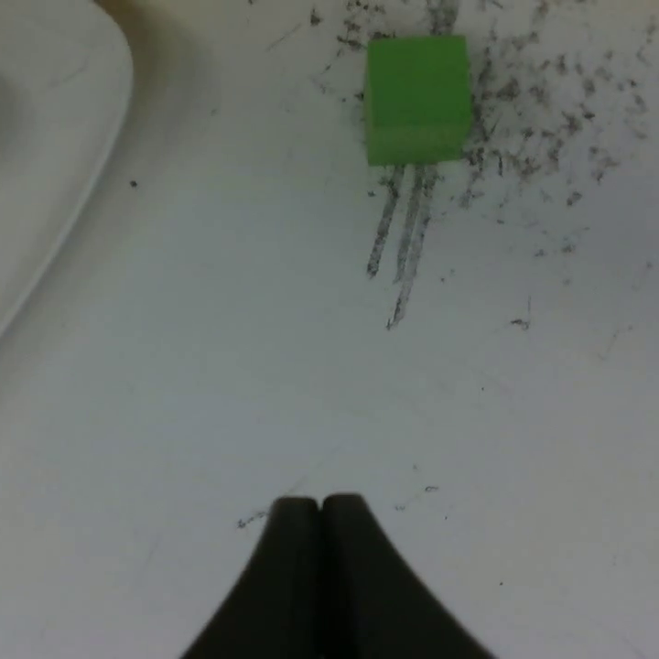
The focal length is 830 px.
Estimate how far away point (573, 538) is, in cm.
30.4
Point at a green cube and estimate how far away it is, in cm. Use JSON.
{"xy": [417, 106], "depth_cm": 30.4}
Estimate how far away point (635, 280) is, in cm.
32.2
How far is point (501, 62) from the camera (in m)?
0.344
